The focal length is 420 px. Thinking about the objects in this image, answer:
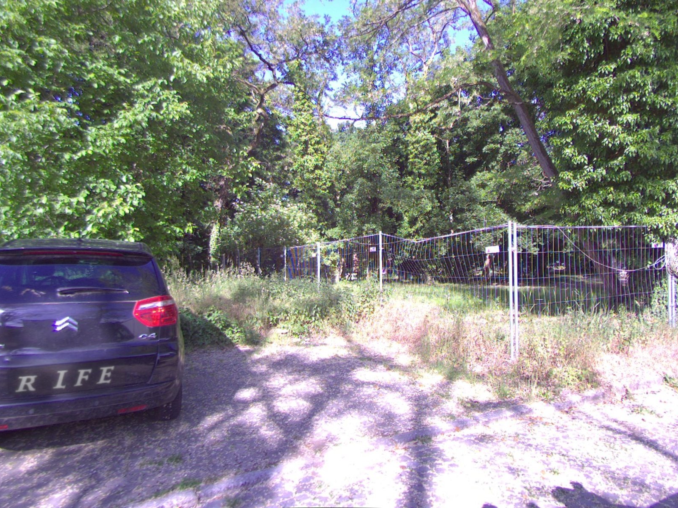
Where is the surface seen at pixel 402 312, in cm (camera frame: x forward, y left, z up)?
(796, -121, -107)

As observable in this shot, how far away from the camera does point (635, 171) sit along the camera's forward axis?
7.12m

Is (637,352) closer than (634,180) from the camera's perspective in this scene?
Yes

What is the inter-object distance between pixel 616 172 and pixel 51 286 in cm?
797

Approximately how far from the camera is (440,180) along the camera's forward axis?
105 feet

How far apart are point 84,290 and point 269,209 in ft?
61.2

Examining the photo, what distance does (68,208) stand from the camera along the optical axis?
9.11m

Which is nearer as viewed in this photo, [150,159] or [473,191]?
[150,159]

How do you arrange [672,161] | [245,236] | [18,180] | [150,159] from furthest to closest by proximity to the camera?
[245,236], [150,159], [18,180], [672,161]

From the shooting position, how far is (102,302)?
321 cm

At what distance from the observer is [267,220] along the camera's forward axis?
69.9 ft

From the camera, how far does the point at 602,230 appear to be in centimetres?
791

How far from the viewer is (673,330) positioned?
6.58 m

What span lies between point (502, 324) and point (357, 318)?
2923 mm

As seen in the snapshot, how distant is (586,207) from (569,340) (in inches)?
122

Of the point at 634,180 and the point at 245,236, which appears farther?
the point at 245,236

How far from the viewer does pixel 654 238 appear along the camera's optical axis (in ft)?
22.9

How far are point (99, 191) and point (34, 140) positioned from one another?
7.68 ft

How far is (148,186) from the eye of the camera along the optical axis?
42.0 feet

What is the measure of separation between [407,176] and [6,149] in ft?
88.6

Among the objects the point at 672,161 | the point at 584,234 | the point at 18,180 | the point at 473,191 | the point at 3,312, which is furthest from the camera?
the point at 473,191

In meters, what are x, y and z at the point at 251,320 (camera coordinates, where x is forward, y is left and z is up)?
(7.73, 1.63, -1.19)

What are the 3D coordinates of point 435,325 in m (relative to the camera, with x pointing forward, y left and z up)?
(6.34, -1.46, -1.05)
